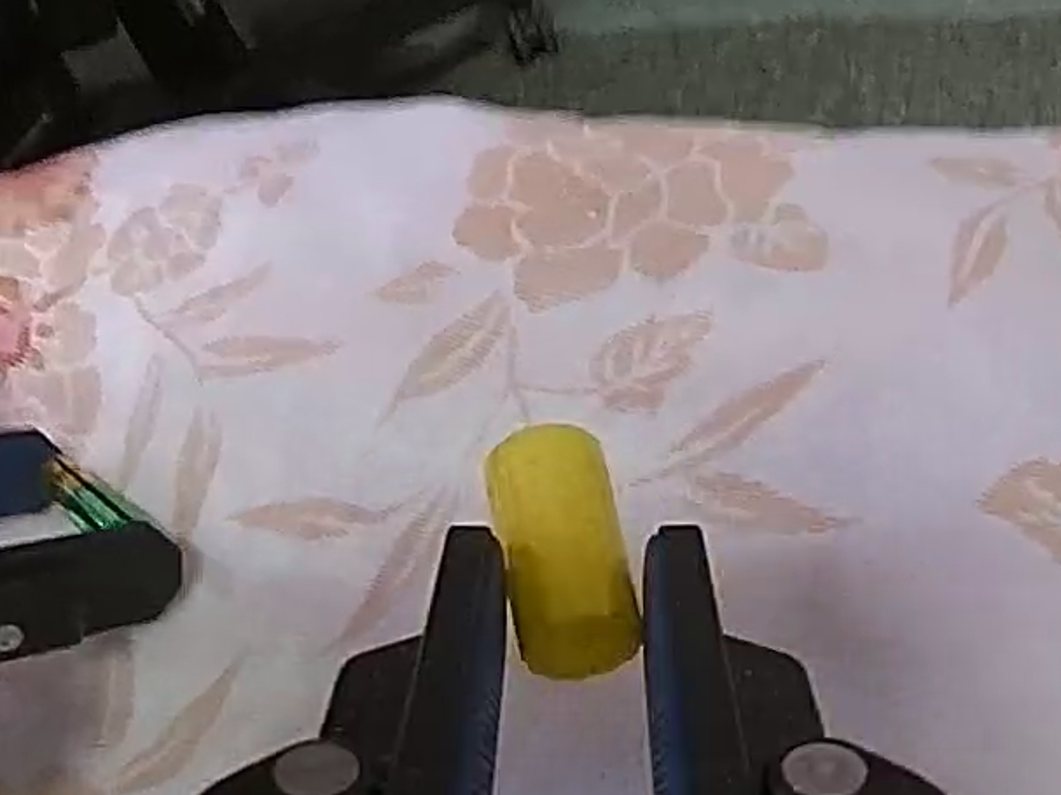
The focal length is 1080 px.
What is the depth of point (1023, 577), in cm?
13.3
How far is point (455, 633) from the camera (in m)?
0.100
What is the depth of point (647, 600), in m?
0.107
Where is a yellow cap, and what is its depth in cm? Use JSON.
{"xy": [563, 577], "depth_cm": 12.4}
